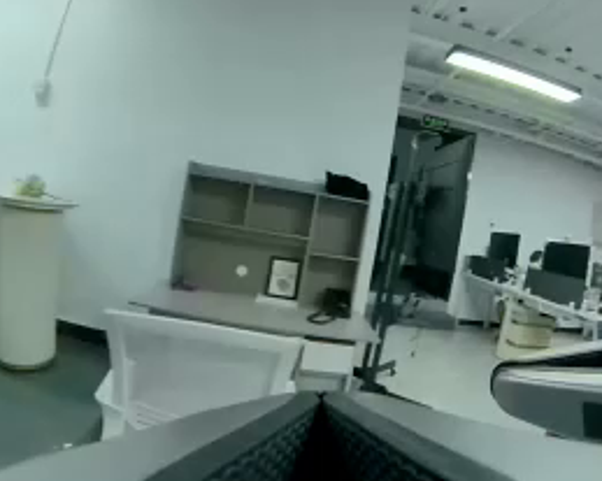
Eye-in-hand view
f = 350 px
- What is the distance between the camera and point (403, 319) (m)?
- about 2.206 metres
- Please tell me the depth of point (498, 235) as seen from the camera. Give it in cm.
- about 400.9 centimetres
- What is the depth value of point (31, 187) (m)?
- about 1.367 metres
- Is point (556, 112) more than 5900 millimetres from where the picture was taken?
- no
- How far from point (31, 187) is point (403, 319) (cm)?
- about 218.7 centimetres
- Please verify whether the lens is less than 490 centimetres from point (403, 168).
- yes
